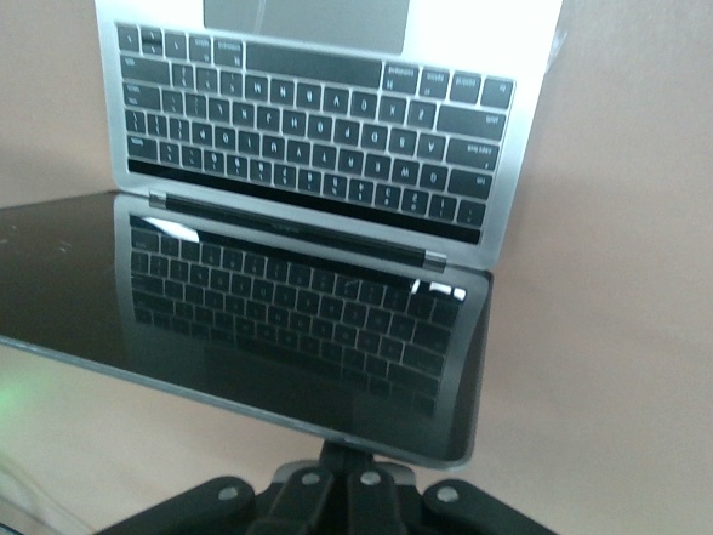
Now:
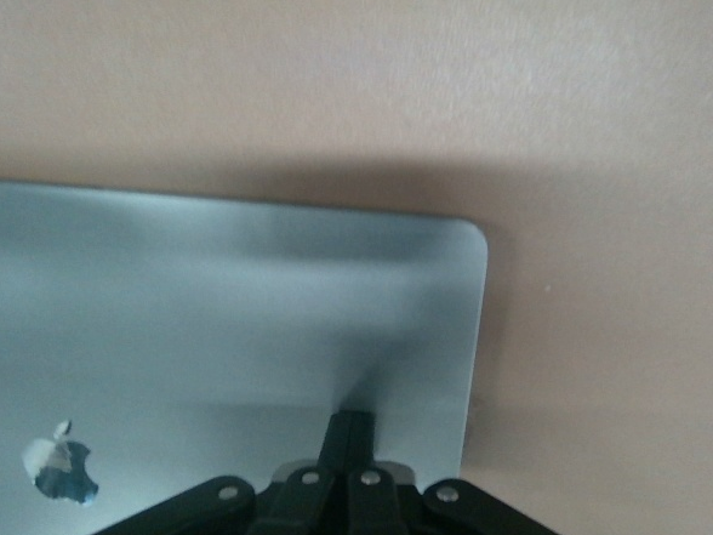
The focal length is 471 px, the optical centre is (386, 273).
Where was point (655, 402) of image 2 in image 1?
[676, 32]
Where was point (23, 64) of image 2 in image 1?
out of view
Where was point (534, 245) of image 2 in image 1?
out of view
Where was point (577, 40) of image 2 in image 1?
out of view
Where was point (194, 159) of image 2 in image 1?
out of view
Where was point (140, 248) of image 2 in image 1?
out of view
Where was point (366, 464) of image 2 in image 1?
on the gripper
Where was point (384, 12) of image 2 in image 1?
out of view
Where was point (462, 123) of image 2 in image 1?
out of view
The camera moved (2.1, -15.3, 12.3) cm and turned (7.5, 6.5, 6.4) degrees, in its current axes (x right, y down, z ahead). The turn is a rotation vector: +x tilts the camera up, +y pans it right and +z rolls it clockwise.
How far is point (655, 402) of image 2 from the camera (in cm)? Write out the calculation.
In image 1: (676, 32)
Lens distortion: small
Corrected for the turn = (676, 32) rotated by (-7.5, -6.5, -6.4) degrees = (572, 92)
Disparity in y = 92 - 402 = -310 px
Pixels from centre = 92 - 273 = -181 px
Depth = (focal length * move down - pixels from centre * move ahead) / disparity = (471 * (-15.3) - (-181) * 12.3) / (-310) = (-7206.3 - (-2226.3)) / (-310) = -4980 / (-310) = 16.1 cm
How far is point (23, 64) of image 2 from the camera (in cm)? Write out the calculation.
In image 1: out of view, so can't triangulate
Depth ≈ 15.1 cm
